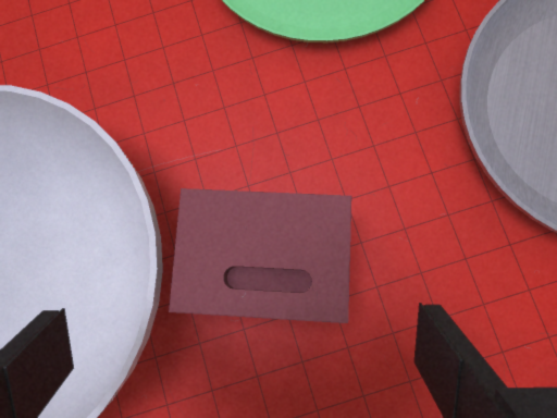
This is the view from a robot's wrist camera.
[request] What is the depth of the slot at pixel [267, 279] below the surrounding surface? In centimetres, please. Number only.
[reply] 1
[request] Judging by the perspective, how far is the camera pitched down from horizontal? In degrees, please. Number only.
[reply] 80
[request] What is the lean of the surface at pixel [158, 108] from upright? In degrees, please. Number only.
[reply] 90
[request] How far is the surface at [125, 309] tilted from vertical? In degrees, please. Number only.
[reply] 53
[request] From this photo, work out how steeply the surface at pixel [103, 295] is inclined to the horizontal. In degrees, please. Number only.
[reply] 12
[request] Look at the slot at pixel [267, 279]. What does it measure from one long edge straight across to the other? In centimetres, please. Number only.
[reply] 1
